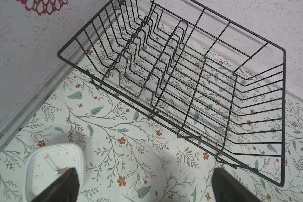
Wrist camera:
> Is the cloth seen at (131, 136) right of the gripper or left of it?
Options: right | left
left
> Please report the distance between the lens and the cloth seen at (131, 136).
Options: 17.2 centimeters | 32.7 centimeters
32.7 centimeters
